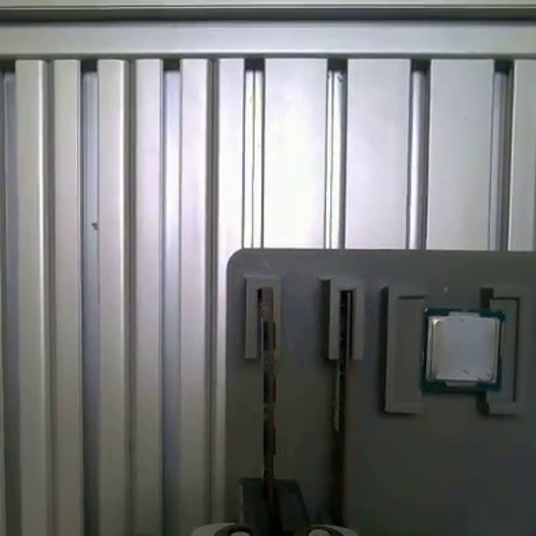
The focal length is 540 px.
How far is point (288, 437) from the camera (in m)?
0.26
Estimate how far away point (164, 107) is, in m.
0.26
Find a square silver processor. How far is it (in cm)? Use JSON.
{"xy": [462, 337], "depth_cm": 23.9}
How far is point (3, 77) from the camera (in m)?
0.26
